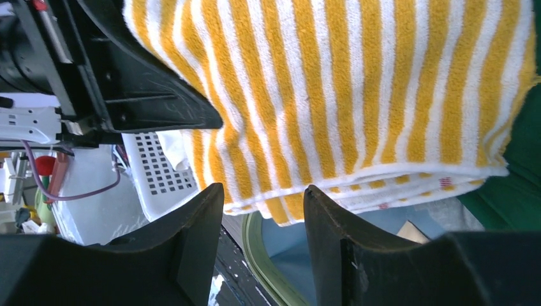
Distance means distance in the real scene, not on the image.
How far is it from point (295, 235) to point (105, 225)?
0.62 metres

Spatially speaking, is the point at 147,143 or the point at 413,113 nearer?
the point at 413,113

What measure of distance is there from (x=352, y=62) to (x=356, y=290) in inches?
4.67

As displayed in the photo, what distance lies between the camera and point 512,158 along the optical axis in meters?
0.17

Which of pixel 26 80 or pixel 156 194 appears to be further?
pixel 156 194

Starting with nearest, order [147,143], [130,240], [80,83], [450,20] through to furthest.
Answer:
[130,240], [450,20], [80,83], [147,143]

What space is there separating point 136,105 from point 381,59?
0.531ft

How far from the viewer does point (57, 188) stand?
904mm

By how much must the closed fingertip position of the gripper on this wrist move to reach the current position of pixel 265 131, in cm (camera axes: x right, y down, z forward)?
(0.2, -3.4, 3.0)

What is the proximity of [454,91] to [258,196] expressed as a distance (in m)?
0.14

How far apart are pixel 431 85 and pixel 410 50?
0.03 meters

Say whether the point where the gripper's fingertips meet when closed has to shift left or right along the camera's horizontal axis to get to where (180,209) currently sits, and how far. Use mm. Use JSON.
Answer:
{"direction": "left", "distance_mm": 30}

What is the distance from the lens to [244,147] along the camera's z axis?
189 mm

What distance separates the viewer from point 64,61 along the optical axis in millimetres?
167

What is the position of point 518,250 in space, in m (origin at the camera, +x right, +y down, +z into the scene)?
(0.030, 0.011, 0.032)

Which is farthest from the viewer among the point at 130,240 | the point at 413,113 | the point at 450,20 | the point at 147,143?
the point at 147,143

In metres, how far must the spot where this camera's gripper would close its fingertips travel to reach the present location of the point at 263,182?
0.05

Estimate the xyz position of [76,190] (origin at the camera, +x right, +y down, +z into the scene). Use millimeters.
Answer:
(-579, 103, 831)

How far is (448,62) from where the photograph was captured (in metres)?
0.14

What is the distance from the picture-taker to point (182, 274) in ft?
0.26

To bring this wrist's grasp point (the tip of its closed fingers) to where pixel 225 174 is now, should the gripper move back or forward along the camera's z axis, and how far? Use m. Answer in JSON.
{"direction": "forward", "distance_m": 0.046}

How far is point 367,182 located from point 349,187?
1.4 cm

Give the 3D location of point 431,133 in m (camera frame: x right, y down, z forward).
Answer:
(0.096, -0.013, 0.159)

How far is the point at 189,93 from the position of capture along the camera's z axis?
18.2 centimetres

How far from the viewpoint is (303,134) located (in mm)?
173

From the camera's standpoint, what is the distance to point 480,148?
0.510 feet
